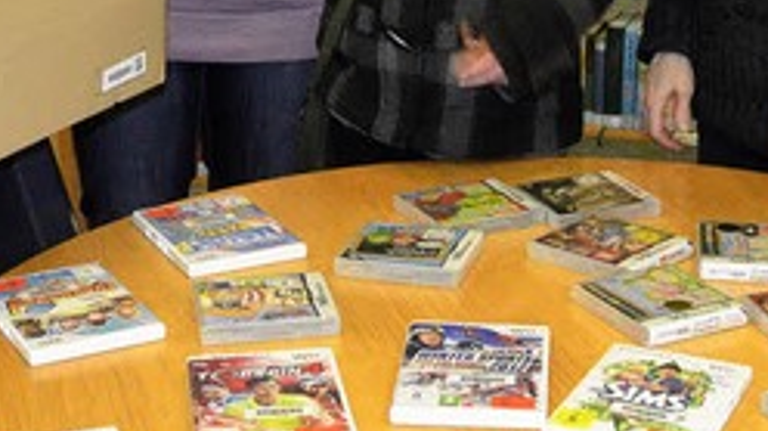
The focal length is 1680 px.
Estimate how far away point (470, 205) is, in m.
1.909
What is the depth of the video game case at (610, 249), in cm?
179.1
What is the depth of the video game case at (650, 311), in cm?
162.9
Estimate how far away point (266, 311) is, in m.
1.613
